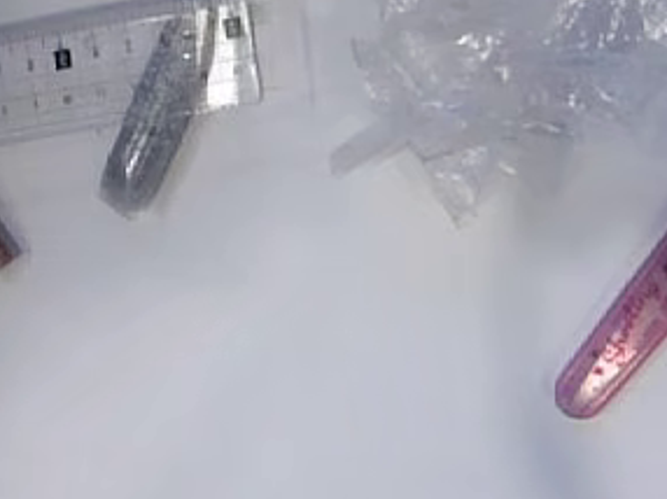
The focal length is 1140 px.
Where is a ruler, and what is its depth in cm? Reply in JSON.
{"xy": [52, 75], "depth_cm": 31.1}
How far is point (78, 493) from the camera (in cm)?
34.1
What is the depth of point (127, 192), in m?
0.314
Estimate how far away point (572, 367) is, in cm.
29.4
